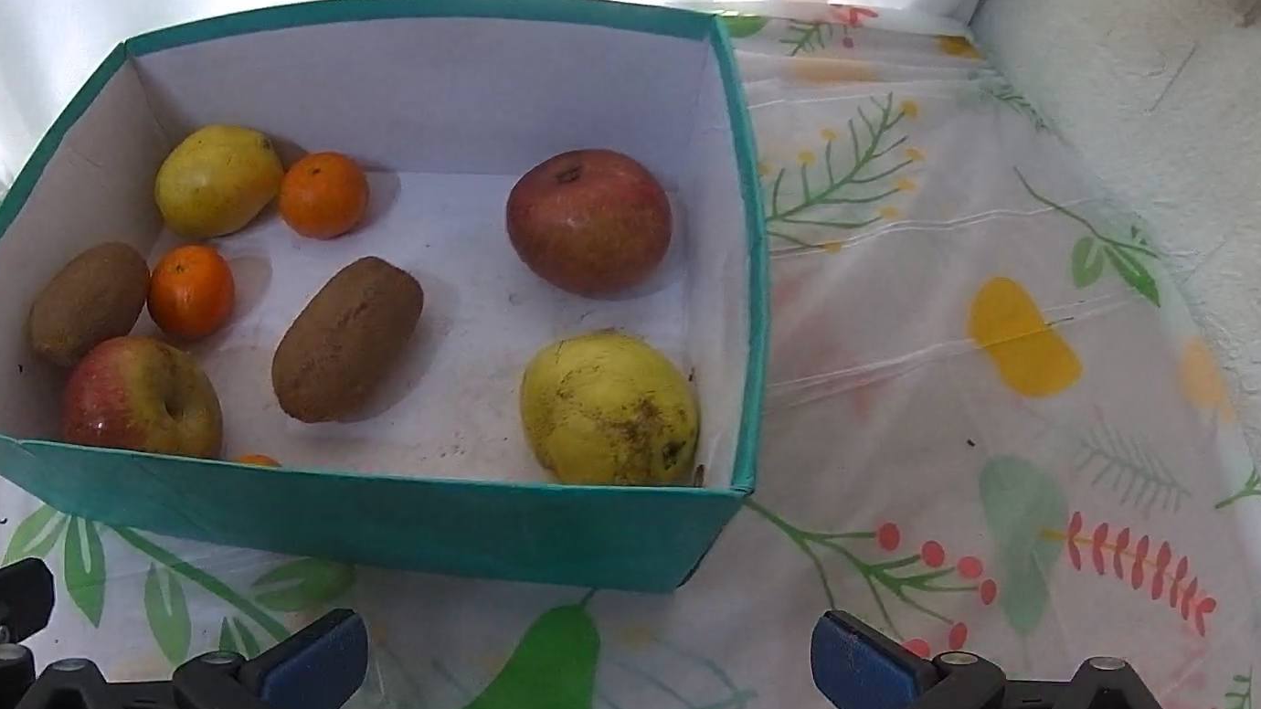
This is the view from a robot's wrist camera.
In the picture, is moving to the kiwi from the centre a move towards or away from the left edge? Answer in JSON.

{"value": "towards"}

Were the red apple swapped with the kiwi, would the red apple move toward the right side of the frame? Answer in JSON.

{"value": "no"}

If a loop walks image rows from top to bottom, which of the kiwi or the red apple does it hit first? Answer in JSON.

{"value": "the red apple"}

